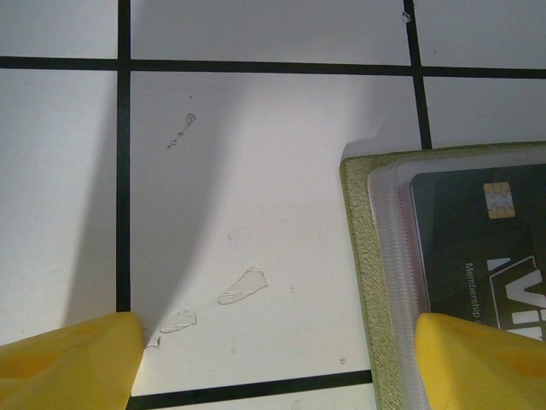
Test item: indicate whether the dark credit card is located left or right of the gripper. right
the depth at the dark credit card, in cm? 10.1
